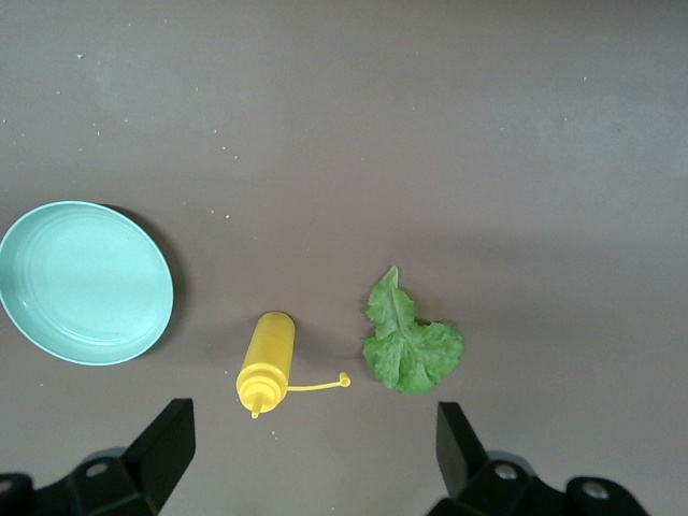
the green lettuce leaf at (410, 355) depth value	52.0 cm
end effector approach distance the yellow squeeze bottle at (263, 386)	20.4 cm
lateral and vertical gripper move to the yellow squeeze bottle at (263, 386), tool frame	6.2 cm to the left / 7.9 cm down
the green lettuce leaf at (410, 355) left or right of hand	Right
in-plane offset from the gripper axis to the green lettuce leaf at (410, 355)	9.3 cm to the right / 10.0 cm down
